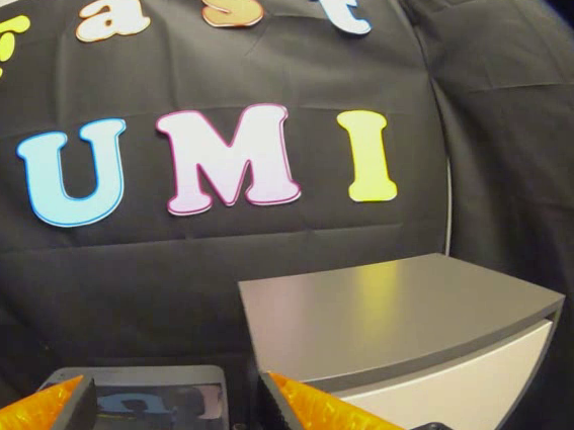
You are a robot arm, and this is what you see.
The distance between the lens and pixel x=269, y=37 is 878 mm.
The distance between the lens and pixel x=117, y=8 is 770 mm.
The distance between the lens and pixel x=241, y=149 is 851 mm.
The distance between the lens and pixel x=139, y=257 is 773 mm.
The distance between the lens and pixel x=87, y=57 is 748 mm.
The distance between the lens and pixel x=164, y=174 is 801 mm.
